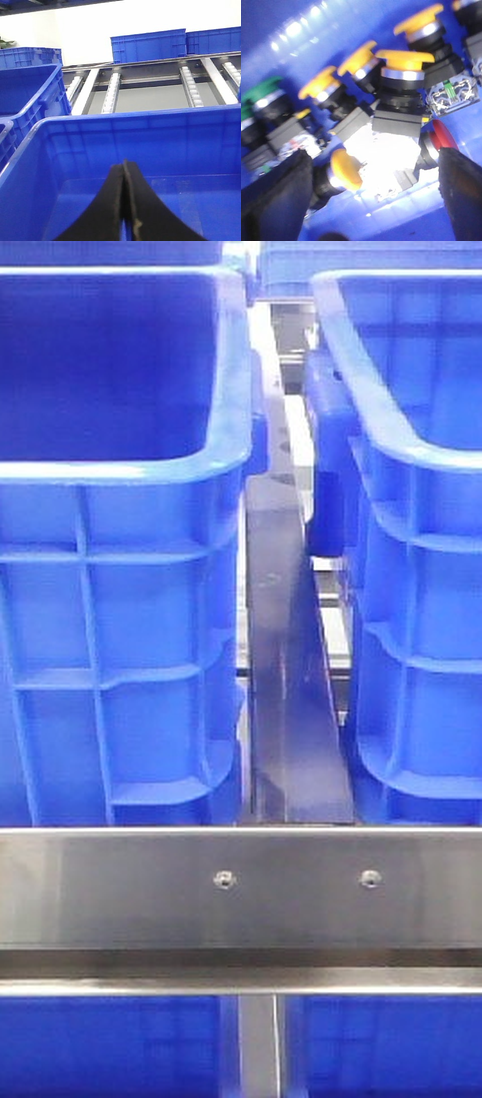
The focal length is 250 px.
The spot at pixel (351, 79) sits 20.7 centimetres from the camera.
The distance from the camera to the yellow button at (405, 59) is 14.8 centimetres.
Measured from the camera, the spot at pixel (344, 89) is 19.4 centimetres away.
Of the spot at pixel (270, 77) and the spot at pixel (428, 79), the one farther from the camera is the spot at pixel (270, 77).
